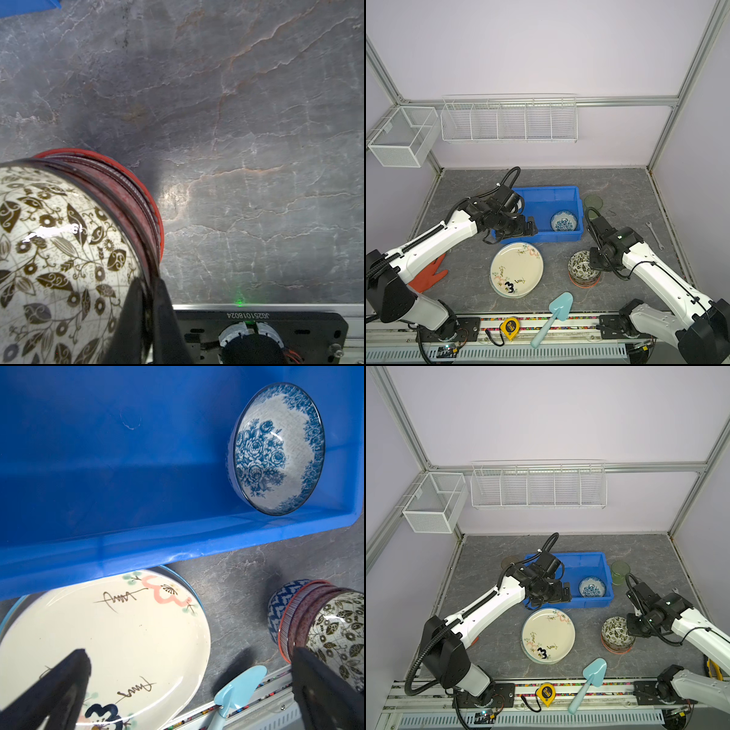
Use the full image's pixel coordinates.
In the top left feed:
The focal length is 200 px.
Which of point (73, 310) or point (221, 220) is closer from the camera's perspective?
point (73, 310)

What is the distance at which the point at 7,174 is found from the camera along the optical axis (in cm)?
8.7

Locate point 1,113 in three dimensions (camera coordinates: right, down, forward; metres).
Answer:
(-0.156, -0.056, 0.151)

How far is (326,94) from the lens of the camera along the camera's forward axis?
17.7cm

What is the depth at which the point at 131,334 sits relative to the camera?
0.210ft

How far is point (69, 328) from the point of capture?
5.02 inches

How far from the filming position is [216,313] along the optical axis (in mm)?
241

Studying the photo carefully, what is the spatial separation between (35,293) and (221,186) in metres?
0.164

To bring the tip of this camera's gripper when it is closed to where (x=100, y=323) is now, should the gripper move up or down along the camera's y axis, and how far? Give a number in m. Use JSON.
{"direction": "down", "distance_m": 0.041}

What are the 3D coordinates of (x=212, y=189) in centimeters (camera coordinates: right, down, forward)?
(2.6, 0.6, 19.3)

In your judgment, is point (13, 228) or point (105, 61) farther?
point (105, 61)

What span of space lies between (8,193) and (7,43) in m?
0.118

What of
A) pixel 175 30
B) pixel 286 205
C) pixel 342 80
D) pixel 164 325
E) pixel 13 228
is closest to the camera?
pixel 164 325

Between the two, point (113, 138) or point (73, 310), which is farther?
point (113, 138)

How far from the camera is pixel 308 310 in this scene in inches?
9.83

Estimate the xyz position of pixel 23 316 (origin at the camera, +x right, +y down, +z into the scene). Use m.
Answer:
(-0.101, 0.081, 0.117)

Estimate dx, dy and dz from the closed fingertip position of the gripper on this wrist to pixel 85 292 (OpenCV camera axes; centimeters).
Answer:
(-5.2, 2.7, 4.6)

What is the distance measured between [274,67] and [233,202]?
105 mm

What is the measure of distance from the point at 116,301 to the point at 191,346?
14.8 centimetres

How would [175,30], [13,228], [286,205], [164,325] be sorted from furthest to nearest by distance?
[286,205]
[175,30]
[13,228]
[164,325]

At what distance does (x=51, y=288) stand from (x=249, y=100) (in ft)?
0.653

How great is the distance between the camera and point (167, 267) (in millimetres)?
216

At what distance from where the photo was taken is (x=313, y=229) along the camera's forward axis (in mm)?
216

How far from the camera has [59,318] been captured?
12.9 centimetres

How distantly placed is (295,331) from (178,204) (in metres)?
0.192

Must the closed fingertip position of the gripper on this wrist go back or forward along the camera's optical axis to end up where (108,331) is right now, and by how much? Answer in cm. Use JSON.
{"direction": "forward", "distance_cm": 3.5}

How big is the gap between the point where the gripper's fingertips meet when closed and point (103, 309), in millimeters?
65
